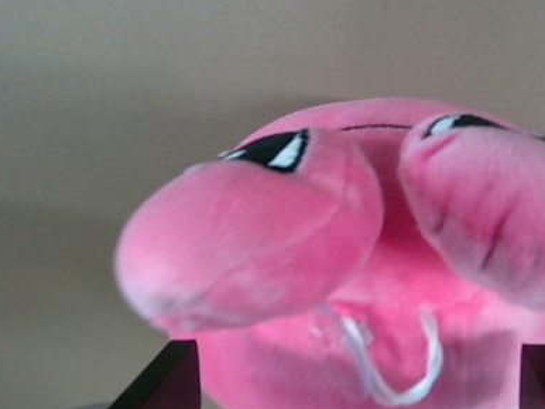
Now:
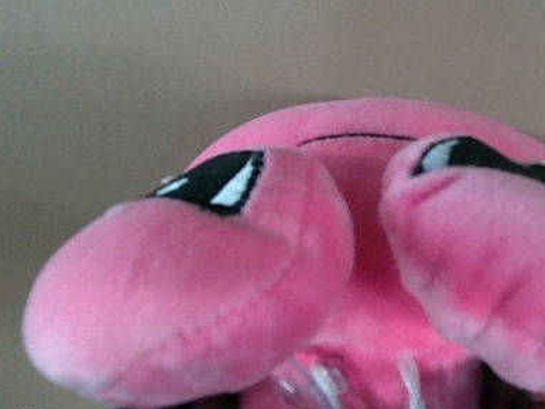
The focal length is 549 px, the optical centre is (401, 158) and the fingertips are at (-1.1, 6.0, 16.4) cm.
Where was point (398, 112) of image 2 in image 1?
[413, 107]
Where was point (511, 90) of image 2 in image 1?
[512, 93]
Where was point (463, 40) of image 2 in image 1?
[467, 47]
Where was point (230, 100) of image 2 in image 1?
[252, 106]
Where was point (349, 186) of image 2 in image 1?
[376, 164]
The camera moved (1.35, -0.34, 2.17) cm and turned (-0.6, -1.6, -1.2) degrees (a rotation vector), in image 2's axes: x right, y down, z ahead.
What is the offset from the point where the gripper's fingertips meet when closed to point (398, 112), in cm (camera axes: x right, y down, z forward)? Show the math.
Same point in image 1: (413, 107)
Lens distortion: small
Corrected for the turn = (413, 107) rotated by (0.6, 1.6, 1.2) degrees = (429, 102)
Disparity in x = 429 - 398 = 31 px
Pixels from centre = 429 - 401 = 28 px
Depth = (focal length * move right - pixels from centre * move ahead) / disparity = (549 * 1.35 - 28 * 2.17) / 31 = (741.15 - 60.76) / 31 = 680.39 / 31 = 21.9 cm
Right of the camera = (x - centre x) * depth / focal length = (398 - 401) * 21.9 / 549 = -0.1 cm
Down from the camera = (y - centre y) * depth / focal length = (112 - 158) * 21.9 / 549 = -1.8 cm
From the fingertips = (right, down, depth) - fingertips = (-0.1, -1.8, 21.9) - (-1.1, 6.0, 16.4) = (1.0, -7.8, 5.5) cm
Is that point where the fingertips would close? no
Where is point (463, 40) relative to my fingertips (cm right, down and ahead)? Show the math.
Same point in image 1: (467, 47)
Lens distortion: small
Corrected for the turn = (467, 47) rotated by (0.6, 1.6, 1.2) degrees = (485, 42)
Disparity in x = 485 - 463 = 22 px
Pixels from centre = 485 - 401 = 84 px
Depth = (focal length * move right - pixels from centre * move ahead) / disparity = (549 * 1.35 - 84 * 2.17) / 22 = (741.15 - 182.28) / 22 = 558.87 / 22 = 25.4 cm
Right of the camera = (x - centre x) * depth / focal length = (463 - 401) * 25.4 / 549 = 2.9 cm
Down from the camera = (y - centre y) * depth / focal length = (40 - 158) * 25.4 / 549 = -5.5 cm
From the fingertips = (right, down, depth) - fingertips = (2.9, -5.5, 25.4) - (-1.1, 6.0, 16.4) = (4.0, -11.5, 9.0) cm
Is that point where the fingertips would close? no
